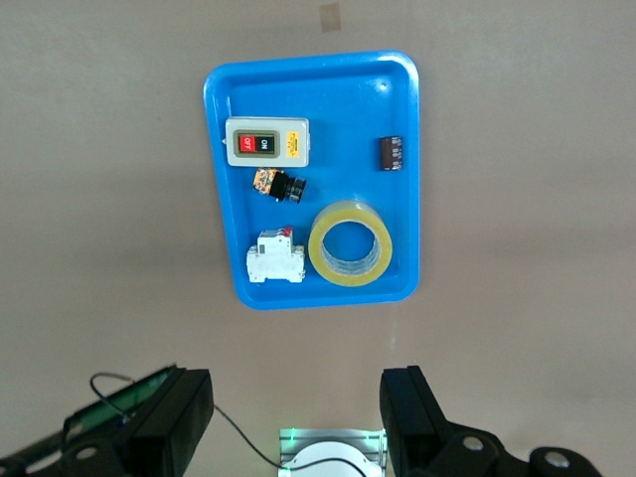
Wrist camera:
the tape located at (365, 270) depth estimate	53 cm.
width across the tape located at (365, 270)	11 cm.
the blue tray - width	26 cm.
